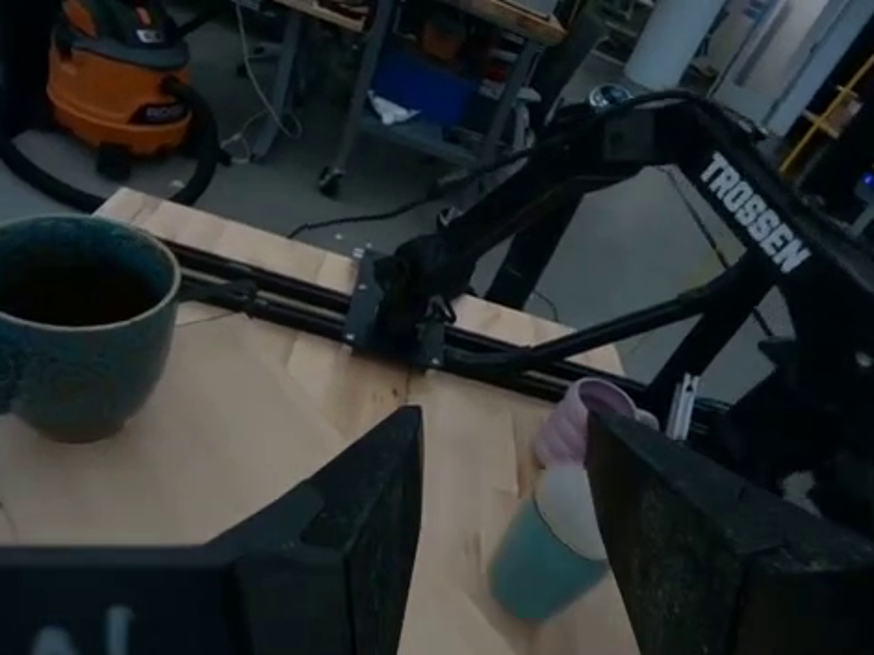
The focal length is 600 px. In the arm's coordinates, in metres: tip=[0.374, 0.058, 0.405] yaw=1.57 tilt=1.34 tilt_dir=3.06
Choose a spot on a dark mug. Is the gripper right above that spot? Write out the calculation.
Dark mug: pixel (62, 308)
Going straight down, the gripper lands: below the image
Gap right in the image ≈ -0.200 m
Gap up in the image ≈ 0.227 m
Image right, in the arm's axes = (cos(yaw), sin(yaw)) = (cos(1.57), sin(1.57)) = (0.001, 1.000)
Image up, in the arm's axes = (-sin(yaw), cos(yaw)) = (-1.000, 0.001)
Move = gap right × image right + gap up × image up = -0.200 × (0.001, 1.000) + 0.227 × (-1.000, 0.001) = (-0.227, -0.200) m
New position = tip + move = (0.374, 0.058) + (-0.227, -0.200) = (0.147, -0.142) m
Distance to move = √((-0.227)² + (-0.200)²) = 0.303 m
Lined up (within 0.02 m)? 0.303 ≥ 0.02, so no
